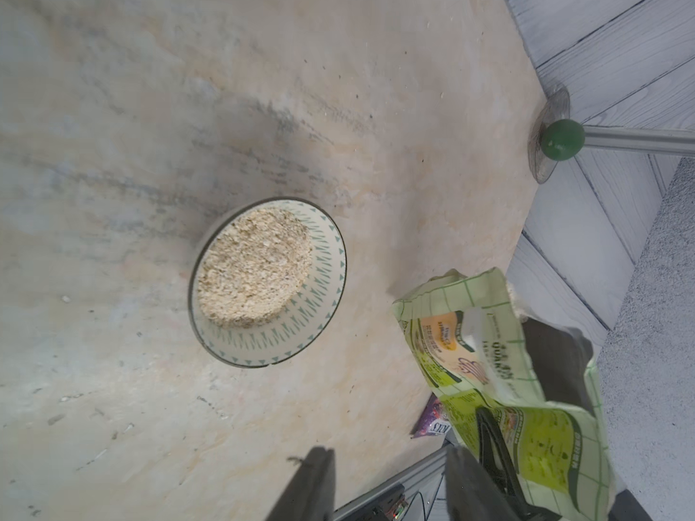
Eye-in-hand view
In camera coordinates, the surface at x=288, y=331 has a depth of 266 mm.
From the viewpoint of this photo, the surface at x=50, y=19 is 171 mm away.
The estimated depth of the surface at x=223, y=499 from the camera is 329 mm.
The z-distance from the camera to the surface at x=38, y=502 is 228 mm.
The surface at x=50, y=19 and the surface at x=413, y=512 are 848 mm apart.
